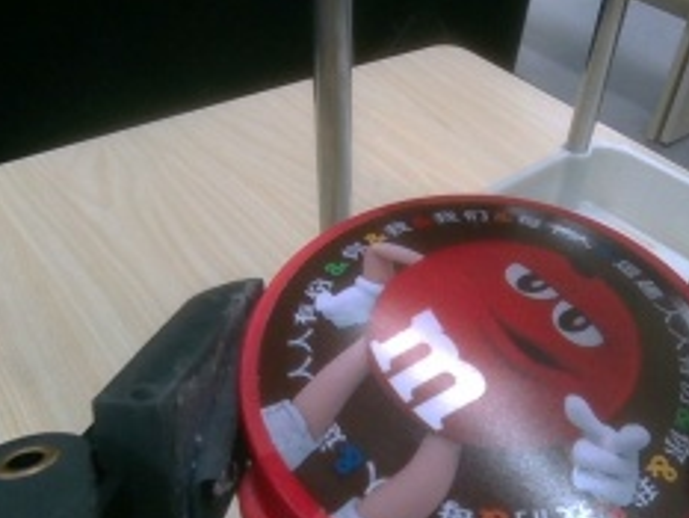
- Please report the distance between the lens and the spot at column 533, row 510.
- approx. 6.8 centimetres
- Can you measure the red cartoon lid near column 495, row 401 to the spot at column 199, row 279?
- approx. 30.8 centimetres
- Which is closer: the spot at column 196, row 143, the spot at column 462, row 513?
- the spot at column 462, row 513
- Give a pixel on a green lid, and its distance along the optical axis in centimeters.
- I'd need a view that shows the green lid, and this one doesn't.
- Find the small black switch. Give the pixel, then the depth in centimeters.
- This image doesn't seem to have a small black switch in it.
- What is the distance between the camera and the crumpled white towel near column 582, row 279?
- I can't spot any crumpled white towel.
